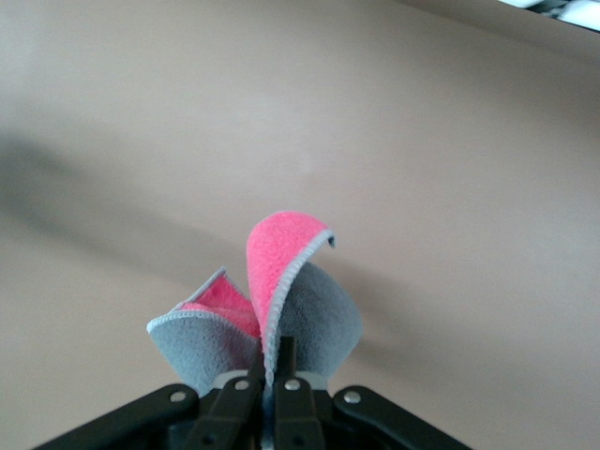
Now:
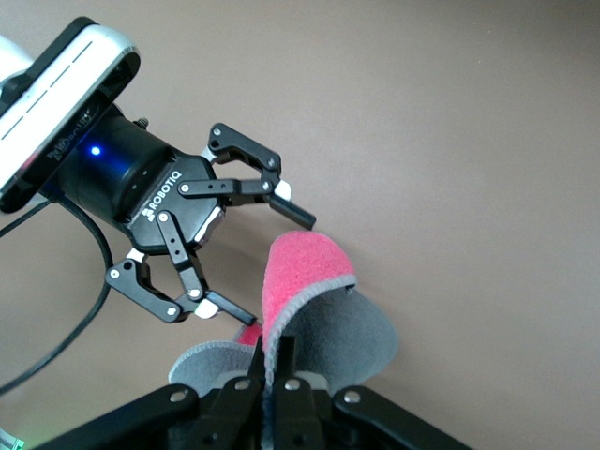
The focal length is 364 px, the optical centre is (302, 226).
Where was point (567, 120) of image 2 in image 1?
[370, 119]
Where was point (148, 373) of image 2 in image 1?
[18, 372]
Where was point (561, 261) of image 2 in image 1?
[367, 245]
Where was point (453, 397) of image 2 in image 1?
hidden
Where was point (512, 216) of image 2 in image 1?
[326, 208]
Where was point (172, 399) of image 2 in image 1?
on the gripper
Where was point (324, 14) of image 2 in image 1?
[152, 21]
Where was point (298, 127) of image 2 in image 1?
[136, 134]
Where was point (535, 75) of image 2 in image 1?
[342, 78]
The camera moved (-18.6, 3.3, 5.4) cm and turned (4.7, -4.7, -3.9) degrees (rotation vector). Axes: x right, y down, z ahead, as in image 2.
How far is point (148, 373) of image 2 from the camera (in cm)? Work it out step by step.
Same point in image 1: (18, 372)
Lens distortion: small
Corrected for the turn = (18, 372) rotated by (-4.7, 4.7, 3.9) degrees = (45, 379)
Disparity in x = 45 − 148 = -103 px
Pixels from centre = 45 − 302 = -257 px
Depth = (focal length × move right − pixels from centre × move ahead) / disparity = (364 × (-18.6) − (-257) × 5.4) / (-103) = (-6770.4 − (-1387.8)) / (-103) = -5382.6 / (-103) = 52.3 cm
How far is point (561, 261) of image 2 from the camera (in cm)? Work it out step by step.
Same point in image 1: (367, 245)
Lens distortion: small
Corrected for the turn = (367, 245) rotated by (-4.7, 4.7, 3.9) degrees = (396, 281)
Disparity in x = 396 − 561 = -165 px
Pixels from centre = 396 − 302 = 94 px
Depth = (focal length × move right − pixels from centre × move ahead) / disparity = (364 × (-18.6) − 94 × 5.4) / (-165) = (-6770.4 − 507.6) / (-165) = -7278 / (-165) = 44.1 cm
